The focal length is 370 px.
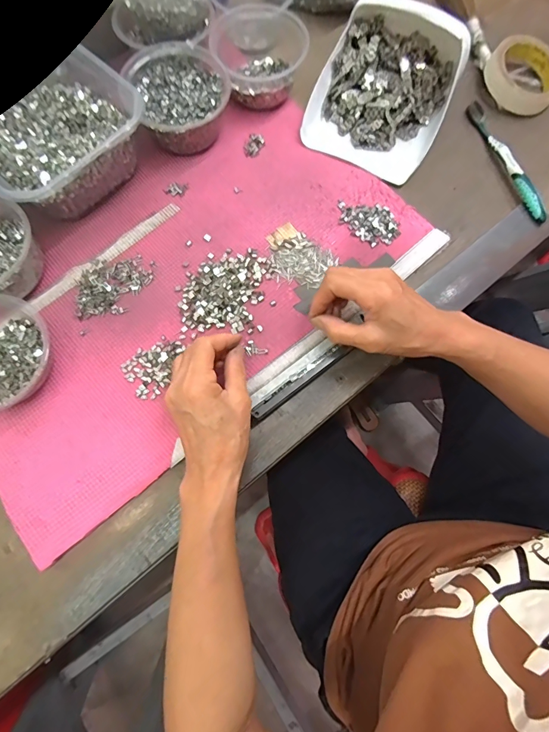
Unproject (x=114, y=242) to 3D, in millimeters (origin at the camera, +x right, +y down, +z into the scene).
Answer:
(-183, -141, 421)

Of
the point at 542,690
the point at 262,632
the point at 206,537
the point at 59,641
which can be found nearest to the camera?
the point at 542,690

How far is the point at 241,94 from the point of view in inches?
17.50

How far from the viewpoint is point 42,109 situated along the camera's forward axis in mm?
419

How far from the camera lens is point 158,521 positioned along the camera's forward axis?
351mm

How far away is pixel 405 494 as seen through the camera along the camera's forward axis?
0.588 meters

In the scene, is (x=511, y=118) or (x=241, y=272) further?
(x=511, y=118)

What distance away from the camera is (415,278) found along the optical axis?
0.418 metres

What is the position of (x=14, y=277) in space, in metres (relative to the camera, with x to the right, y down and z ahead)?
(-0.254, -0.087, 0.361)

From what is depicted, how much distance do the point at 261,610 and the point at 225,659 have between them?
2.498ft

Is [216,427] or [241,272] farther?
[241,272]

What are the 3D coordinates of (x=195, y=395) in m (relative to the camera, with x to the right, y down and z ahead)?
(-0.063, 0.023, 0.291)

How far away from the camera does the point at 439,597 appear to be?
279 mm

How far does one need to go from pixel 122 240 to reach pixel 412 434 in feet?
3.031

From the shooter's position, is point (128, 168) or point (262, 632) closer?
point (128, 168)

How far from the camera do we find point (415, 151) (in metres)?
0.453

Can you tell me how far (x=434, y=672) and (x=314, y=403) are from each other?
0.222m

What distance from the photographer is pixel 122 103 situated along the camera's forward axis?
15.63 inches

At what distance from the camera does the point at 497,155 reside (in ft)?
1.497

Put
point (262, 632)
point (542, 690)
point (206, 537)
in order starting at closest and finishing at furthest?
point (542, 690) → point (206, 537) → point (262, 632)

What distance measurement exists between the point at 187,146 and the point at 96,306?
0.215m

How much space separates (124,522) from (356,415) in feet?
2.672

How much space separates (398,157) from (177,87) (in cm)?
27.4
